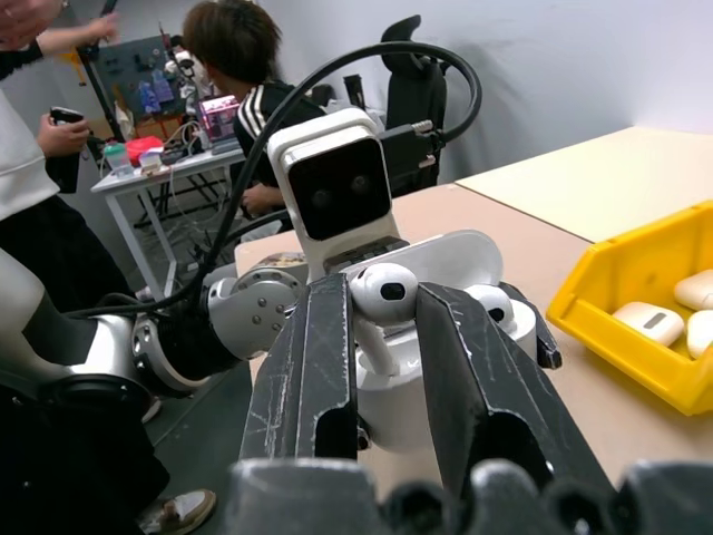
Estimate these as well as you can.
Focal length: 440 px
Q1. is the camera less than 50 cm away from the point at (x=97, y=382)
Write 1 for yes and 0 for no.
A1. 1

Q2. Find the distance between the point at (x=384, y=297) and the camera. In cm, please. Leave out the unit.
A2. 9.8

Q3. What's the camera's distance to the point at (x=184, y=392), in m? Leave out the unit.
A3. 0.307

